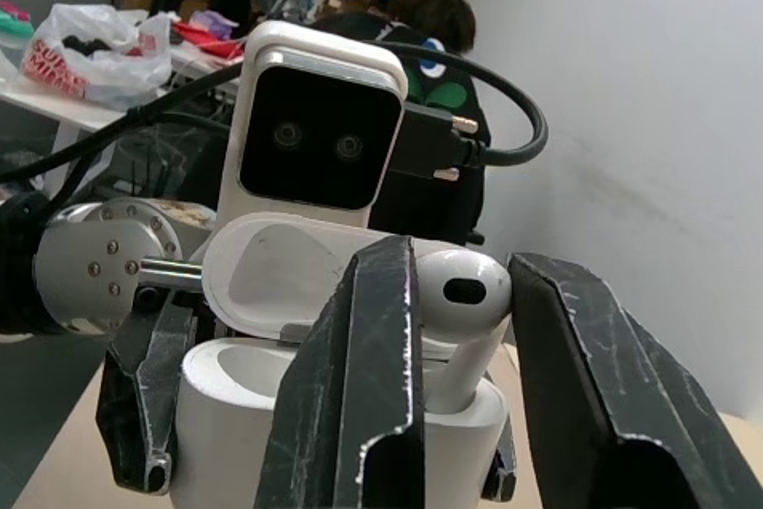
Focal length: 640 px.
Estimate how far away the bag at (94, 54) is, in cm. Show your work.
Physical span ≈ 29.6 cm
Edge pixels: (31, 44), (171, 67)
Span in the image = √((171 - 31)² + (67 - 44)²) = 142 px
Distance from the camera = focal length × physical span / span in the image = 640 × 29.6 / 142 = 133.4 cm
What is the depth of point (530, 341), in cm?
8.7
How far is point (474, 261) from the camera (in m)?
0.095
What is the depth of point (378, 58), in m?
0.172
